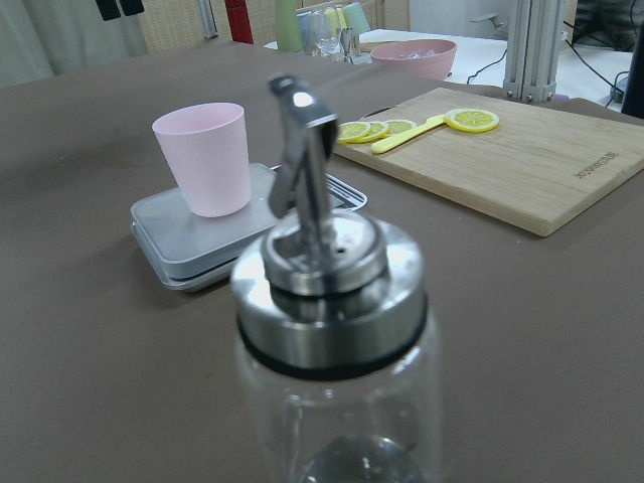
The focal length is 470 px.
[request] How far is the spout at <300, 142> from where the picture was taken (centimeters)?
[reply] Maybe 11.5 cm.
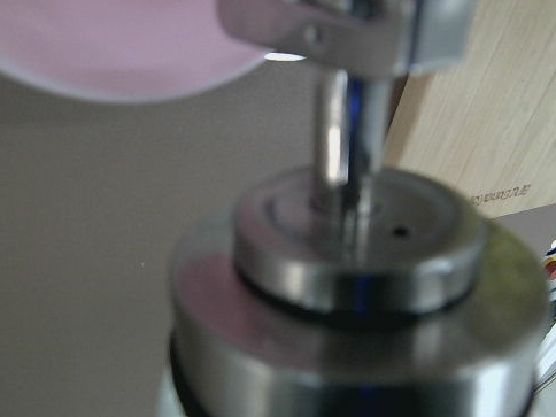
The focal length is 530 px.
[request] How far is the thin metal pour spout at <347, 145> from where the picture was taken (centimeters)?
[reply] Maybe 12.3 cm.
